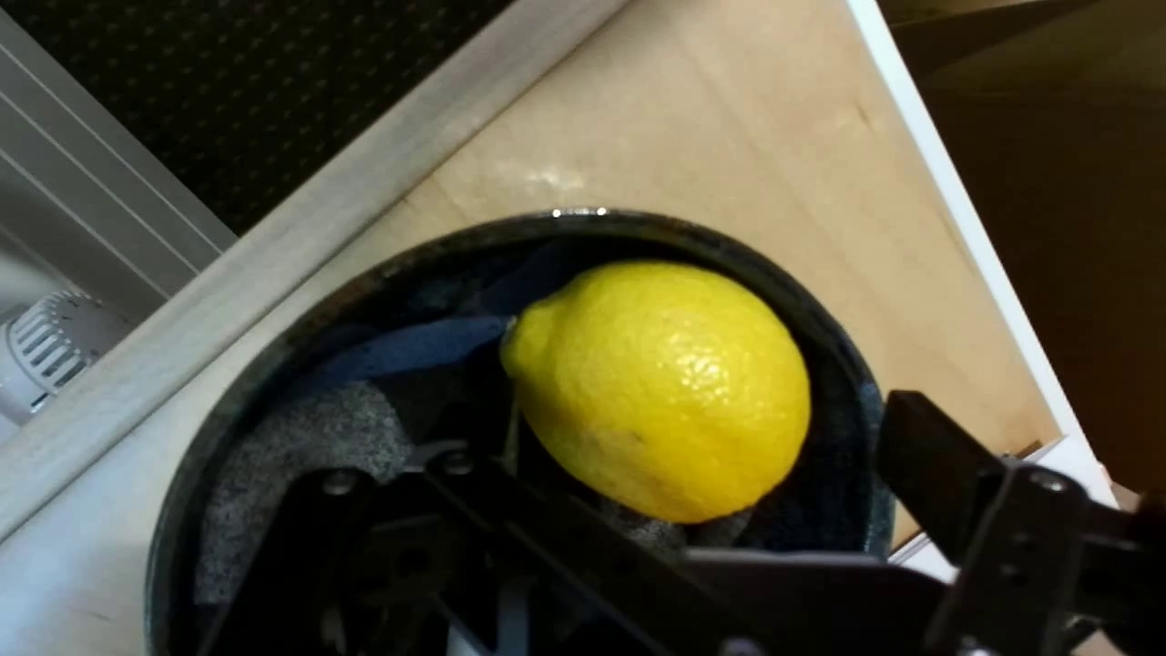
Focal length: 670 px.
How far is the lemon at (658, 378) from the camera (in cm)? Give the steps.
Real span: about 6.7 cm
Opposite edges: (590, 270), (741, 508)
Span in pixels = sqrt((741 - 590)^2 + (508 - 270)^2) = 282 px
Distance = focal length * real span / span in pixels = 670 * 6.7 / 282 = 15.9 cm
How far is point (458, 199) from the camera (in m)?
0.198
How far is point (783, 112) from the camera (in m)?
0.206
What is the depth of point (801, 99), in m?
0.205
